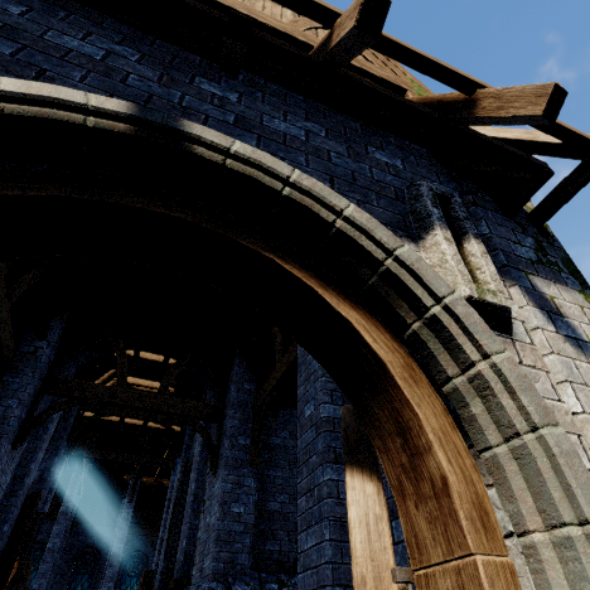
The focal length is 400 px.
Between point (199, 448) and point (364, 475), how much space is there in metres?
12.3

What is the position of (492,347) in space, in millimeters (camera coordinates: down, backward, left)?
(231, -1818, -888)

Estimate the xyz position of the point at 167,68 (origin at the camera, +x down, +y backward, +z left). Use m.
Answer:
(-1.66, -2.90, 0.93)

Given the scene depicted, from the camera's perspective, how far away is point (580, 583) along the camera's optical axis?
1363mm

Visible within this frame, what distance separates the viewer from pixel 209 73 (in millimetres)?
3123

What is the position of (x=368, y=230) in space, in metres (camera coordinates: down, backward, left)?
(-0.34, -2.06, -0.38)

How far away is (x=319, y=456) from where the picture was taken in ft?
16.0

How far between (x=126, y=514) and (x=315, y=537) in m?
22.1

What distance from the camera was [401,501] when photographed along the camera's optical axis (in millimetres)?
1932

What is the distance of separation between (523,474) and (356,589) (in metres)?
0.89

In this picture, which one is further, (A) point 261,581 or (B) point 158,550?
(B) point 158,550

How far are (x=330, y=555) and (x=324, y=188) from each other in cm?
377

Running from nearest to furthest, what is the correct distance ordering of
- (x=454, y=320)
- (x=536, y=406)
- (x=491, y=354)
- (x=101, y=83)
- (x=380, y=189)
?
(x=536, y=406), (x=491, y=354), (x=454, y=320), (x=101, y=83), (x=380, y=189)

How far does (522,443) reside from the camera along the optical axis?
1.63 metres

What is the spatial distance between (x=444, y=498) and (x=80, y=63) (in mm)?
3123

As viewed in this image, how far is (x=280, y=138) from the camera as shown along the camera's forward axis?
2895mm

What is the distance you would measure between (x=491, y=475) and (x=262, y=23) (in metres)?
4.80

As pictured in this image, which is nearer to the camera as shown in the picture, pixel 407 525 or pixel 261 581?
pixel 407 525

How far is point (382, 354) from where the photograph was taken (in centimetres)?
199

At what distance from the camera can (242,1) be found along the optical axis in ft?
16.3

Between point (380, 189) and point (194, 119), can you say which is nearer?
point (194, 119)

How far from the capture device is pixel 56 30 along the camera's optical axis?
8.63ft

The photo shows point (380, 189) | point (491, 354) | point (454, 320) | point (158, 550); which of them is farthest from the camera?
point (158, 550)
